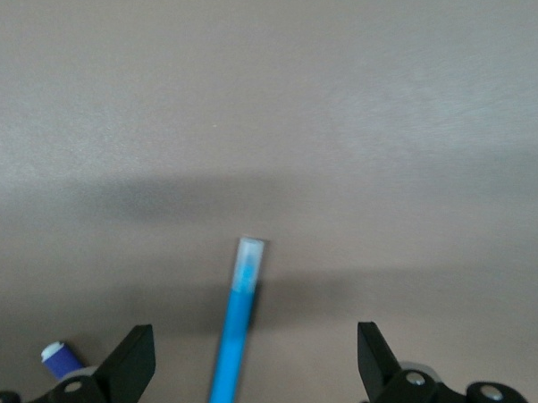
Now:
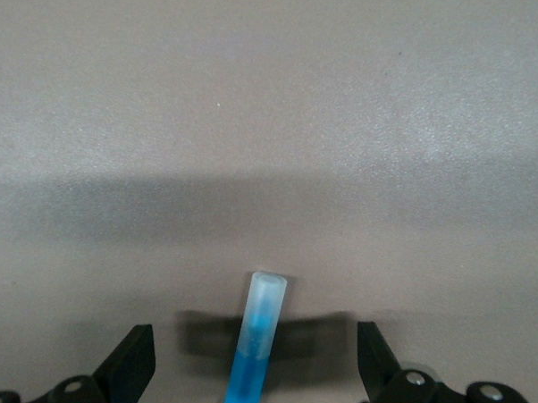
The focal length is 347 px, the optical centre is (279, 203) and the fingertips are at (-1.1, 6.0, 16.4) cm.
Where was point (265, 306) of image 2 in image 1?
[249, 259]
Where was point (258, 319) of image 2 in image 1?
[244, 269]
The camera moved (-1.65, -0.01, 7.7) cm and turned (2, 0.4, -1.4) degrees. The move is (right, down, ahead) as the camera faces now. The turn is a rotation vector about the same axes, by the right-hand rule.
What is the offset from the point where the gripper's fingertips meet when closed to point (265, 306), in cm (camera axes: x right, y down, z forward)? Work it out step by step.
Same point in image 1: (249, 259)
Lens distortion: small
With the camera's turn undone = (249, 259) rotated by (-2, -0.4, 1.4) degrees = (245, 271)
Shift in y = 271 - 306 = -35 px
Pixels from centre = 271 - 203 = 68 px
Depth = (focal length * move down - pixels from centre * move ahead) / shift = (347 * (-0.01) - 68 * 7.7) / (-35) = (-3.47 - 523.6) / (-35) = -527.07 / (-35) = 15.1 cm
Right of the camera = (x - centre x) * depth / focal length = (265 - 279) * 15.1 / 347 = -0.6 cm
Down from the camera = (y - centre y) * depth / focal length = (306 - 203) * 15.1 / 347 = 4.5 cm
From the fingertips = (right, down, depth) - fingertips = (-0.6, 4.5, 15.1) - (-1.1, 6.0, 16.4) = (0.5, -1.5, -1.3) cm
If I closed now, would that point be between the fingertips? maybe
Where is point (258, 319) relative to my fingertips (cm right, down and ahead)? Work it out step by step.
Same point in image 1: (244, 269)
Lens distortion: small
With the camera's turn undone = (244, 269) rotated by (-2, -0.4, 1.4) degrees = (240, 281)
Shift in y = 281 - 319 = -38 px
Pixels from centre = 281 - 203 = 78 px
Depth = (focal length * move down - pixels from centre * move ahead) / shift = (347 * (-0.01) - 78 * 7.7) / (-38) = (-3.47 - 600.6) / (-38) = -604.07 / (-38) = 15.9 cm
Right of the camera = (x - centre x) * depth / focal length = (258 - 279) * 15.9 / 347 = -1.0 cm
Down from the camera = (y - centre y) * depth / focal length = (319 - 203) * 15.9 / 347 = 5.3 cm
From the fingertips = (right, down, depth) - fingertips = (-1.0, 5.3, 15.9) - (-1.1, 6.0, 16.4) = (0.1, -0.7, -0.5) cm
If I closed now, would that point be between the fingertips? yes
